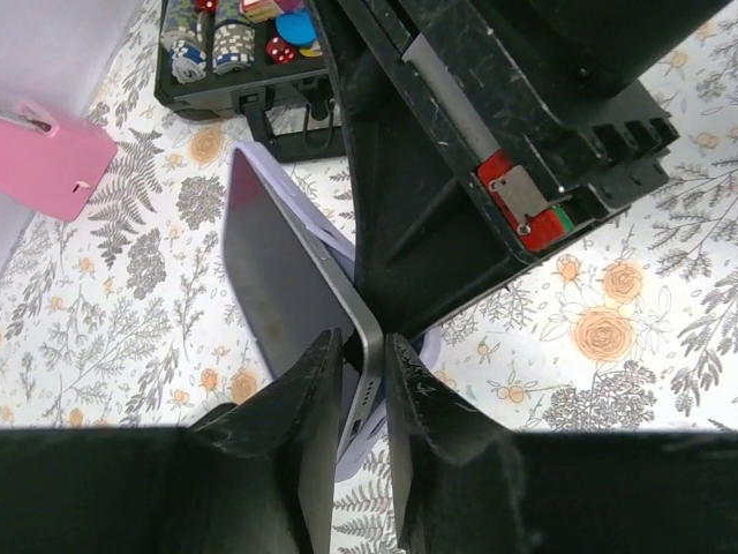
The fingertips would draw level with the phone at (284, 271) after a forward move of 0.042 m.
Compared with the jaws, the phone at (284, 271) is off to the left.
